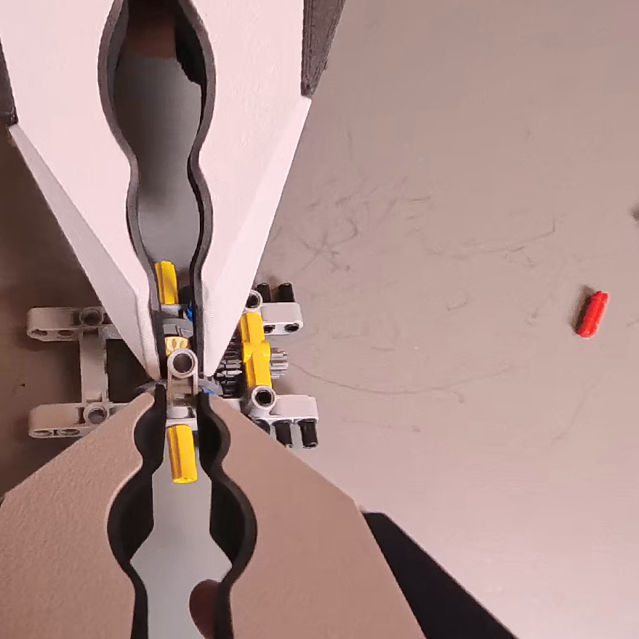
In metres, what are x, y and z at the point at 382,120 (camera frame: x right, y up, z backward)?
(0.018, 0.067, -0.240)

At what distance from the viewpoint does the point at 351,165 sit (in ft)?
0.76

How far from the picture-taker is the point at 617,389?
0.21 m

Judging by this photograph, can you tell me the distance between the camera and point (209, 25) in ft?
0.43

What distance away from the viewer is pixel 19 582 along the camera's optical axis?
0.07 meters

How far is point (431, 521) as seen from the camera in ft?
0.61

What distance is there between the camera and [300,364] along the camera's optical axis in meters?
0.20

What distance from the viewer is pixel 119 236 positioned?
5.11 inches

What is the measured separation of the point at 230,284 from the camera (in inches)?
5.56

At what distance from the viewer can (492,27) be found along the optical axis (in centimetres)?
26.2
